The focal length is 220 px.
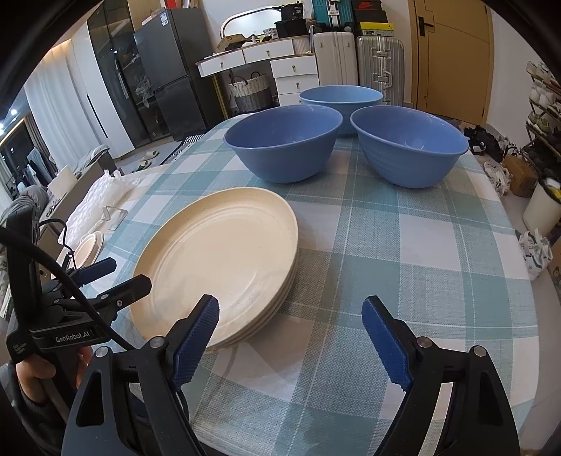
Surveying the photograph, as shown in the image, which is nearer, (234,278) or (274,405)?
(274,405)

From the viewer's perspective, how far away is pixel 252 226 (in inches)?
10.42

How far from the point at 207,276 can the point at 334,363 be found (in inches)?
6.65

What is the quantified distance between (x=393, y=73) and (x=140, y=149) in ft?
10.601

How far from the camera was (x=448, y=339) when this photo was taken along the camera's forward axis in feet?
0.490

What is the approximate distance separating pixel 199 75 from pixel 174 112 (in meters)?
0.514

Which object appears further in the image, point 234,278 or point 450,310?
point 234,278

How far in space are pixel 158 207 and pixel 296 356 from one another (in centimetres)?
38.0

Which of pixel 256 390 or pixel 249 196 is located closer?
pixel 256 390

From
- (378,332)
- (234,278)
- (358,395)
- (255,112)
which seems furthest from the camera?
(255,112)

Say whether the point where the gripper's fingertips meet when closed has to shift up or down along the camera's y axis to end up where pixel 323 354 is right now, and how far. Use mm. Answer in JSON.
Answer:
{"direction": "down", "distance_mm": 63}

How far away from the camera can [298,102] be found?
1.606 metres

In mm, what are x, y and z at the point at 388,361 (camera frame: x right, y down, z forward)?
(42, 52, 76)

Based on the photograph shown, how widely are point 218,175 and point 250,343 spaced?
12.87 inches

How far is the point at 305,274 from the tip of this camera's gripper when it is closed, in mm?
98

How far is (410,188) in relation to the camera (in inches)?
10.54

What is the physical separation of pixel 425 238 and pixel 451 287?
7.1 cm

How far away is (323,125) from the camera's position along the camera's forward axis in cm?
32.2

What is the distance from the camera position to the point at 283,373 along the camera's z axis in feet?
0.541

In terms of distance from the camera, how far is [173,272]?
24.8 cm

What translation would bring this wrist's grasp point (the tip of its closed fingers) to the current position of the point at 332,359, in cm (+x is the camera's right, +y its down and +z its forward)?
(3.5, 6.7, 3.7)

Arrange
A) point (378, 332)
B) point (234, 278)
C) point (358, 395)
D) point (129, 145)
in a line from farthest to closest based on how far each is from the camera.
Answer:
point (129, 145)
point (234, 278)
point (358, 395)
point (378, 332)

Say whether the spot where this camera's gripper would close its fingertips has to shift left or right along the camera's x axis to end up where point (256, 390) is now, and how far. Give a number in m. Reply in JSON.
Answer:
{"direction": "left", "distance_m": 0.032}

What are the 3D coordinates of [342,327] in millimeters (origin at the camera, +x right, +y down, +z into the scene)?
(47, 79, 183)

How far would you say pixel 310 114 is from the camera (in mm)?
334

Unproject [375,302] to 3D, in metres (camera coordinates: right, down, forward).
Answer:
(0.044, 0.032, 0.102)

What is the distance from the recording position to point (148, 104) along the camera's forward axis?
177.7 cm
